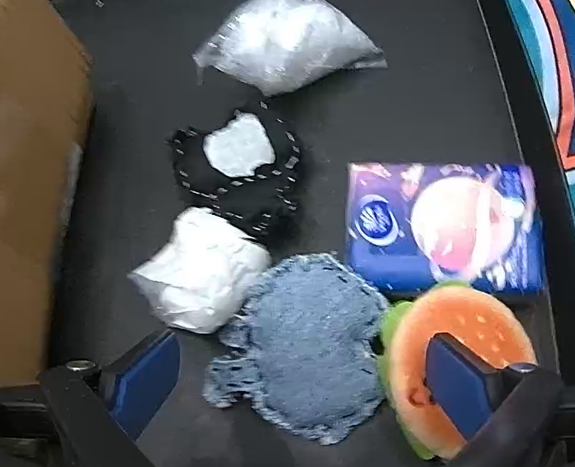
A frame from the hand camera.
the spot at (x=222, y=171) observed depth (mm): 216
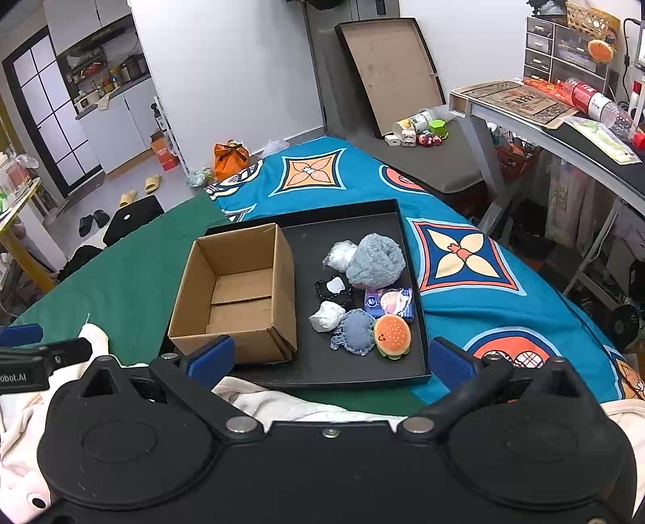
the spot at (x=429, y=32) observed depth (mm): 796
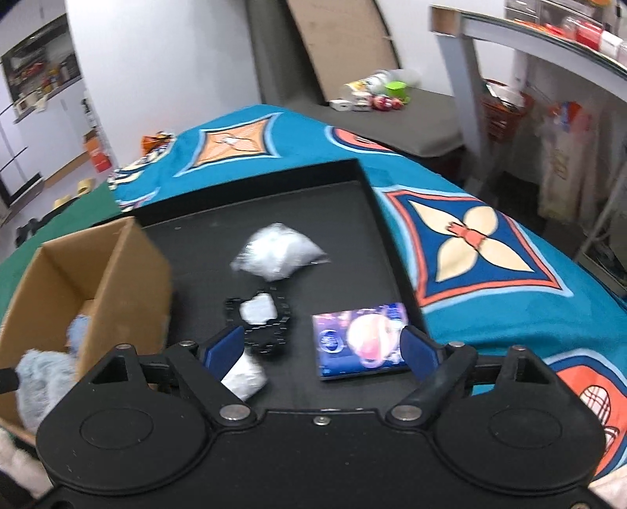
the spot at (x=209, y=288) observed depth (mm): 277
